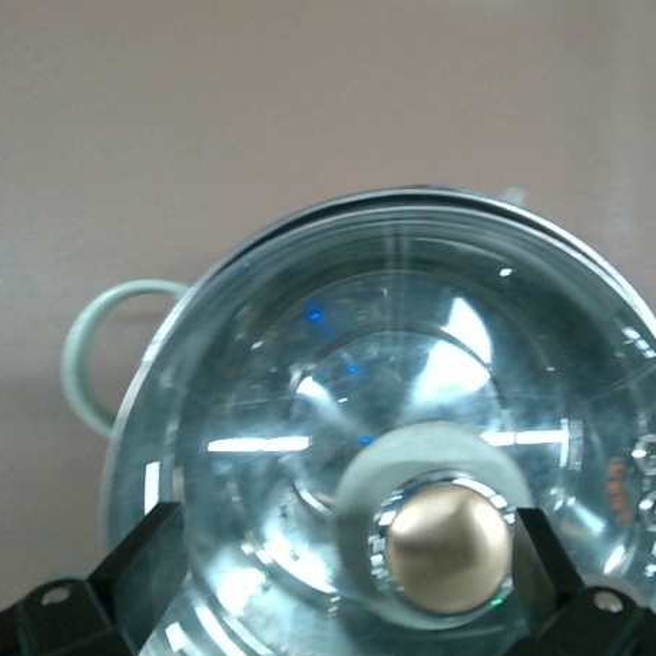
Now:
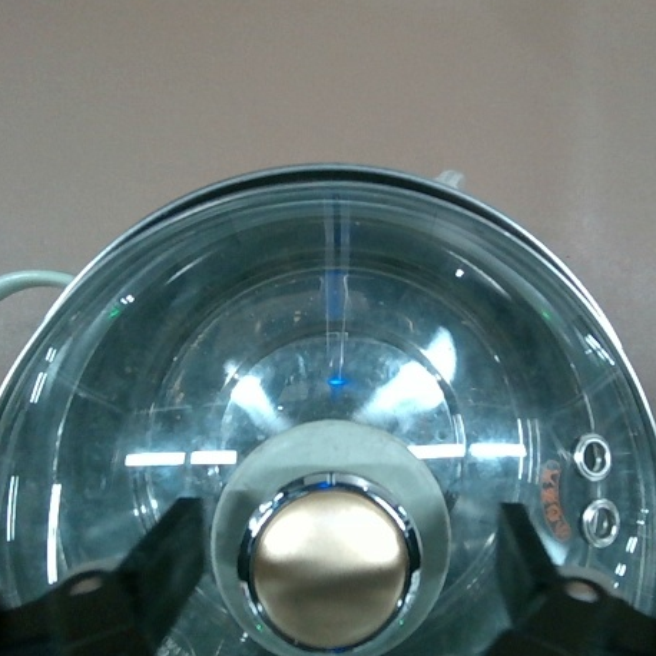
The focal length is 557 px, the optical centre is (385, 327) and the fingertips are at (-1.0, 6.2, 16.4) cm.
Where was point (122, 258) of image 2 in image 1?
[226, 280]
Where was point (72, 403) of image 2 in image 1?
[183, 405]
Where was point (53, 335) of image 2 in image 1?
[170, 346]
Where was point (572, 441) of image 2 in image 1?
[629, 439]
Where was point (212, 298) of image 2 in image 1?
[282, 300]
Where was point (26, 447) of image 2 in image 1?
[151, 444]
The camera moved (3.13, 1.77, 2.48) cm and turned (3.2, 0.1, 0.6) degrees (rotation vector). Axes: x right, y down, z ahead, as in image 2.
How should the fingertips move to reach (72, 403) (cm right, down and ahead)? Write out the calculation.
Match in image 1: (183, 405)
Lens distortion: small
Without the rotation = (183, 405) rotated by (-3.2, -0.1, -0.6) degrees = (181, 439)
Shift in x = 181 - 72 = 109 px
Pixels from centre = 181 - 385 = -204 px
Depth = (focal length * move right - pixels from centre * move ahead) / shift = (557 * 3.13 - (-204) * 2.48) / 109 = (1743.41 - (-505.92)) / 109 = 2249.33 / 109 = 20.6 cm
Right of the camera = (x - centre x) * depth / focal length = (72 - 385) * 20.6 / 557 = -11.6 cm
Down from the camera = (y - centre y) * depth / focal length = (403 - 327) * 20.6 / 557 = 2.8 cm
From the fingertips = (right, down, depth) - fingertips = (-11.6, 2.8, 20.6) - (-1.0, 6.2, 16.4) = (-10.6, -3.4, 4.2) cm
Is that point where the fingertips would close? no
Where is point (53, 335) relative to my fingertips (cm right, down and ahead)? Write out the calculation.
Match in image 1: (170, 346)
Lens distortion: small
Without the rotation = (170, 346) rotated by (-3.2, -0.1, -0.6) degrees = (168, 380)
Shift in x = 168 - 53 = 115 px
Pixels from centre = 168 - 385 = -217 px
Depth = (focal length * move right - pixels from centre * move ahead) / shift = (557 * 3.13 - (-217) * 2.48) / 115 = (1743.41 - (-538.16)) / 115 = 2281.57 / 115 = 19.8 cm
Right of the camera = (x - centre x) * depth / focal length = (53 - 385) * 19.8 / 557 = -11.8 cm
Down from the camera = (y - centre y) * depth / focal length = (335 - 327) * 19.8 / 557 = 0.3 cm
From the fingertips = (right, down, depth) - fingertips = (-11.8, 0.3, 19.8) - (-1.0, 6.2, 16.4) = (-10.8, -5.9, 3.4) cm
Is that point where the fingertips would close? no
